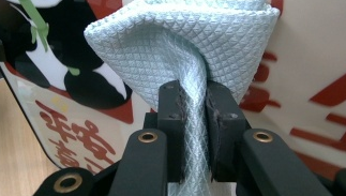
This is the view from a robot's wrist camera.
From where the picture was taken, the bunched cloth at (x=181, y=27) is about 3in away.
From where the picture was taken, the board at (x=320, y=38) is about 3in away.
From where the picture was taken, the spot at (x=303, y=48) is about 3in away.
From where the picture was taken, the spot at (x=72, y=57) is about 6in away.
